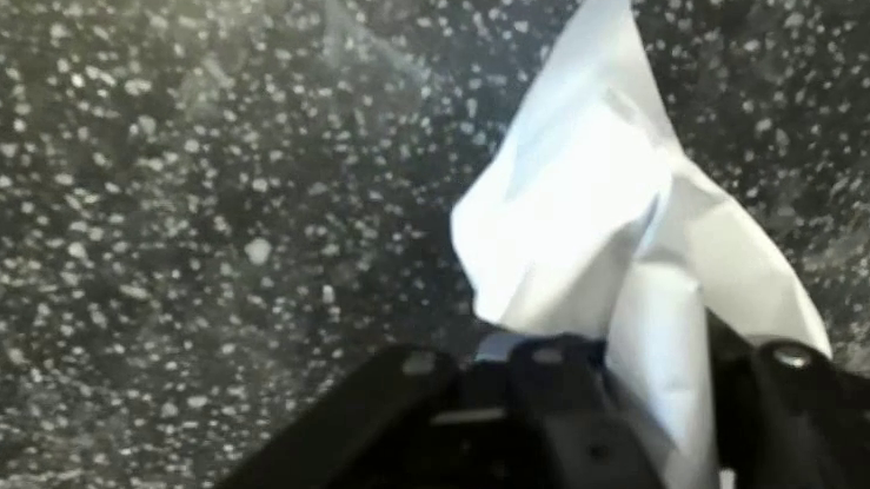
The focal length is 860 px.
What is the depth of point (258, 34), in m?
0.145
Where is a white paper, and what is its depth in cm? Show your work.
Location: (608, 246)
Edges: (479, 315), (730, 196)
Size in pixels = sqrt((730 - 479)^2 + (315 - 196)^2) = 278 px
Actual size: about 4.8 cm
Distance from the camera = focal length * actual size / size in pixels = 860 * 4.8 / 278 = 14.8 cm
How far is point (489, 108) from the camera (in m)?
0.153
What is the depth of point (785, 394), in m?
0.120
